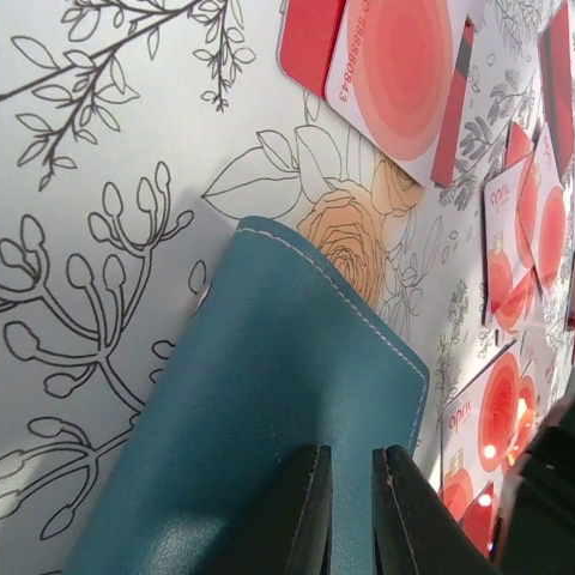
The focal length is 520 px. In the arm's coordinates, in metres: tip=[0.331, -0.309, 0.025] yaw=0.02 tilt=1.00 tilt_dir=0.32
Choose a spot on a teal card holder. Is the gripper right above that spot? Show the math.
Teal card holder: at (276, 359)
Going straight down, the gripper lands at: (334, 467)
Error right in the picture ≈ -0.011 m
Error up in the picture ≈ 0.023 m
Picture right, in the arm's axes = (cos(yaw), sin(yaw)) = (cos(0.02), sin(0.02)) = (1.000, 0.020)
Picture up, in the arm's axes = (-sin(yaw), cos(yaw)) = (-0.020, 1.000)
Move = error right × picture right + error up × picture up = -0.011 × (1.000, 0.020) + 0.023 × (-0.020, 1.000) = (-0.011, 0.023) m
Goal = tip + move = (0.331, -0.309) + (-0.011, 0.023) = (0.320, -0.286) m
Length of the move = √((-0.011)² + 0.023²) = 0.025 m
Lined up (within 0.02 m)? 0.025 ≥ 0.02, so no
